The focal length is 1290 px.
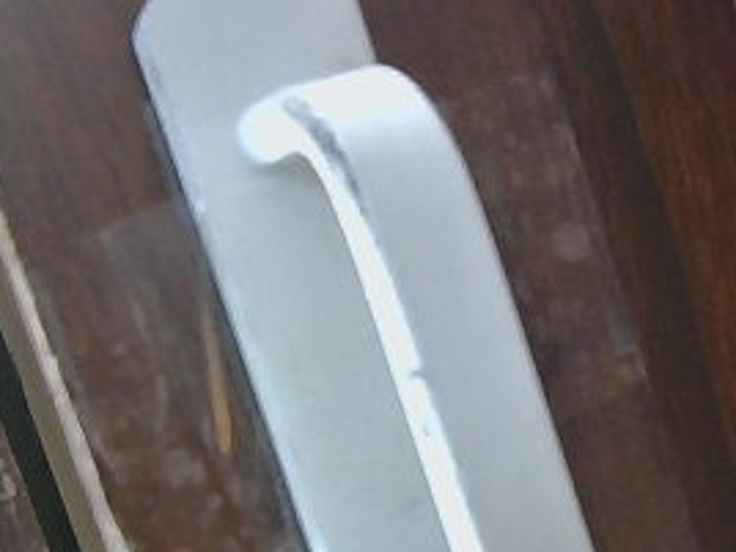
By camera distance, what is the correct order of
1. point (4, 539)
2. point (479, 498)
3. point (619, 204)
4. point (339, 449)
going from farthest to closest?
point (619, 204)
point (4, 539)
point (339, 449)
point (479, 498)

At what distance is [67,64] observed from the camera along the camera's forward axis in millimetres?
167

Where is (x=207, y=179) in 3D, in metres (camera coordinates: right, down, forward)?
(-0.019, -0.012, 0.160)

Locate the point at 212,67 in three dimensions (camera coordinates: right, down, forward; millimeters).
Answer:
(-19, -25, 162)

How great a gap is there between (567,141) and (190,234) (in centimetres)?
6.3

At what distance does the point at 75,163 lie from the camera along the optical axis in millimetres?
166

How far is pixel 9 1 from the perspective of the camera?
166mm

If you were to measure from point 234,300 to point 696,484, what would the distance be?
153mm

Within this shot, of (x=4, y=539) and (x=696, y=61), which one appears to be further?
(x=696, y=61)

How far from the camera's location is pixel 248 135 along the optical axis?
0.158 metres

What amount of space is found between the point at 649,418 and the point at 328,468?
0.072 metres

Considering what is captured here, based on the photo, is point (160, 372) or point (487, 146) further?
point (487, 146)

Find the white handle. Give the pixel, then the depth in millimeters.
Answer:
(432, 372), 136 millimeters

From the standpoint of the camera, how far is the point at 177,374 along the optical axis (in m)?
0.167

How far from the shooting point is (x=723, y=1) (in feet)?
0.949

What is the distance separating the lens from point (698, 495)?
10.92 inches

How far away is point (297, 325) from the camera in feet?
0.520

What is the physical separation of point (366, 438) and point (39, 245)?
0.047 metres
